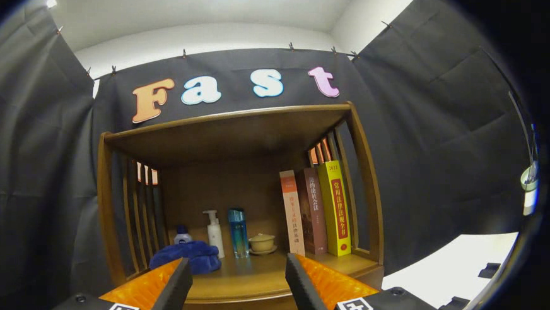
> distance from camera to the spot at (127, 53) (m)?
1.366 m or so.
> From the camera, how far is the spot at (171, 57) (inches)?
Approximately 54.6 in.
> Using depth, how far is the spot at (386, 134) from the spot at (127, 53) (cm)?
Straight line: 231.6 cm.
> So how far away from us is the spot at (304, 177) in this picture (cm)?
It's roughly 58.8 cm from the lens.
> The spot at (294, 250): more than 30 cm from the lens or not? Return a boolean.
True
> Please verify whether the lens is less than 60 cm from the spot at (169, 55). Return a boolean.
False
